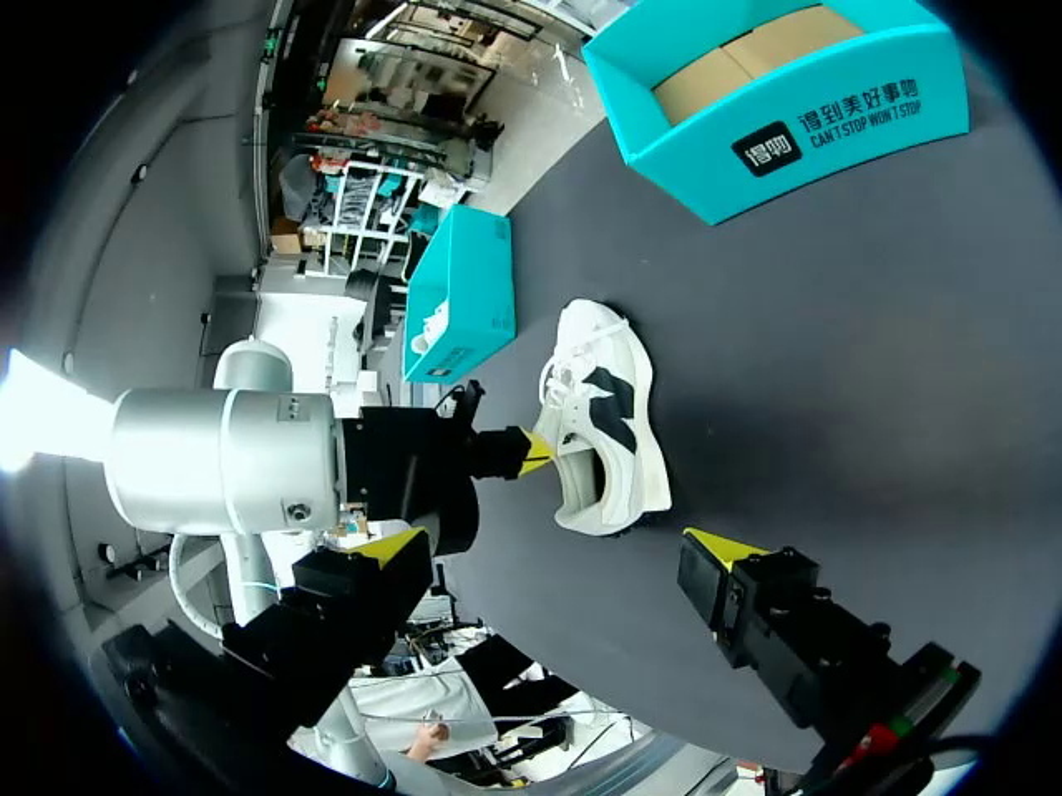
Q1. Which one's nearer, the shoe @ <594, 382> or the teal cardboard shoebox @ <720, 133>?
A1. The teal cardboard shoebox.

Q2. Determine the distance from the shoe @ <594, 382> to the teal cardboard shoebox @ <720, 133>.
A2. 27.8 centimetres.

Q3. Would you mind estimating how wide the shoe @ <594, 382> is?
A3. 12.6 centimetres.

